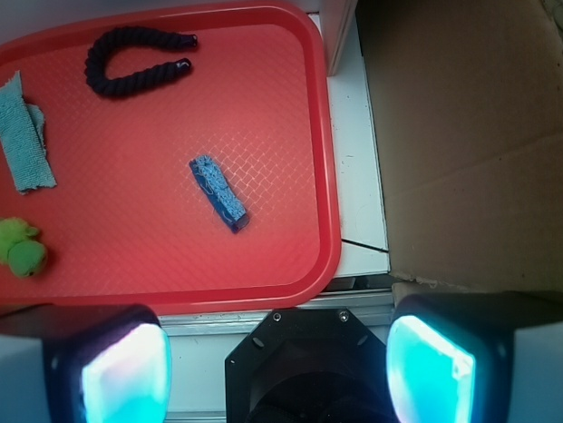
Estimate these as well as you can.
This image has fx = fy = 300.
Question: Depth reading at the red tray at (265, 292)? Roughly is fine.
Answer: ~27 cm

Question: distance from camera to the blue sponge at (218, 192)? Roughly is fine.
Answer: ~27 cm

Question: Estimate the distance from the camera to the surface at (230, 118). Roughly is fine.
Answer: ~29 cm

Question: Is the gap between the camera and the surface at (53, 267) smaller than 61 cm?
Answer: yes

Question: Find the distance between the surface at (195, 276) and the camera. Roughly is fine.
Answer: ~28 cm

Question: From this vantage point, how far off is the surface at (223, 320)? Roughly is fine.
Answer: ~27 cm

